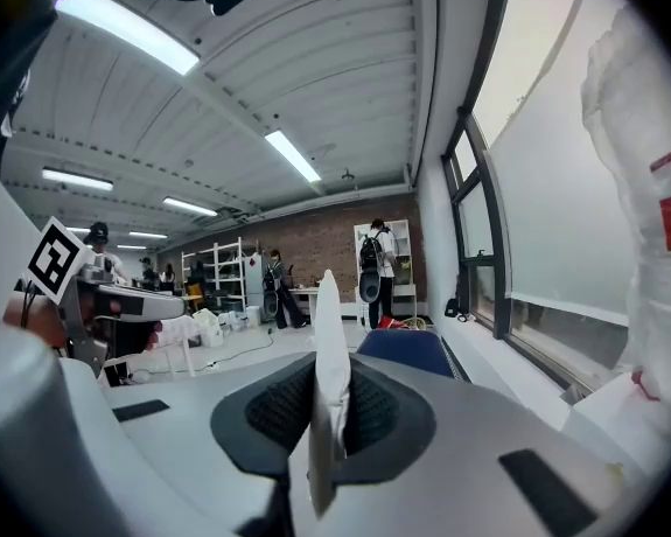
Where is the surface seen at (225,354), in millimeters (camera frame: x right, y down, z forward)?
(-1619, 1288, 2228)

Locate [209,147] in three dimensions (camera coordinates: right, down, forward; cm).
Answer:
(-188.0, -180.8, 197.4)

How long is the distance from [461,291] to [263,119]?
3.453 metres

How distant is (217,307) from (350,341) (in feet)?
12.053

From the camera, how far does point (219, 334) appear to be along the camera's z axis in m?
2.572

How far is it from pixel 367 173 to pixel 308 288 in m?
2.766

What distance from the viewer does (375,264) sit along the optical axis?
2570mm

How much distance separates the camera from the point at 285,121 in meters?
1.824

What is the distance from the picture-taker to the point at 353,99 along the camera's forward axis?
62.09 inches

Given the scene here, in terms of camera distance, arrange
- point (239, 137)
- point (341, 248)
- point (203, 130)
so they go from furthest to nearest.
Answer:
point (341, 248) > point (239, 137) > point (203, 130)

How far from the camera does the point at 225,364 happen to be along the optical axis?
192.8 centimetres

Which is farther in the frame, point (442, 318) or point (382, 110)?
point (442, 318)

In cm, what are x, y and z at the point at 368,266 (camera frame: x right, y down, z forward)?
(48.7, -2.5, 260.7)

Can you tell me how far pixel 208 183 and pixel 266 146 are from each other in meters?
1.946

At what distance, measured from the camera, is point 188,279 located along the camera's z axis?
3.954 meters

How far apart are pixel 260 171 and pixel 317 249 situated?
6.920 feet

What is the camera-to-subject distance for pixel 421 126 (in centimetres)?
178.0

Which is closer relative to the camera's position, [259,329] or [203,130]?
[203,130]

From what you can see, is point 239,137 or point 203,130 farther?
point 239,137

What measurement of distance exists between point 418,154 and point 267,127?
7.581 feet

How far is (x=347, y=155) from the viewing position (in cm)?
273.9

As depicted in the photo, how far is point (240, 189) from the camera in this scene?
346.5 centimetres

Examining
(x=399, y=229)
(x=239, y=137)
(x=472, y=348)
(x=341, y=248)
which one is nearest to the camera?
(x=472, y=348)
